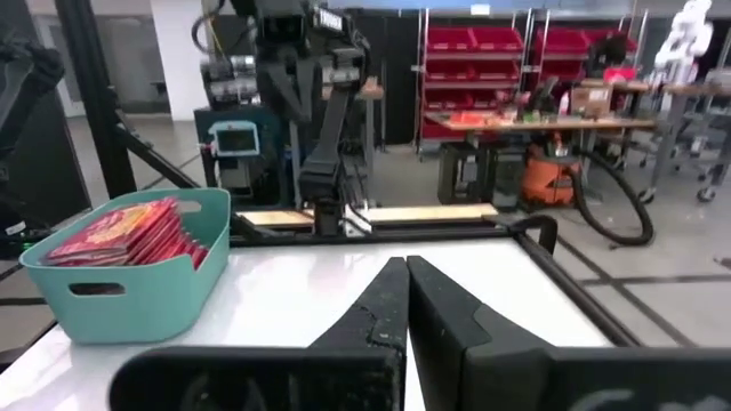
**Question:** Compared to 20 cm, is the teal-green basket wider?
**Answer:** yes

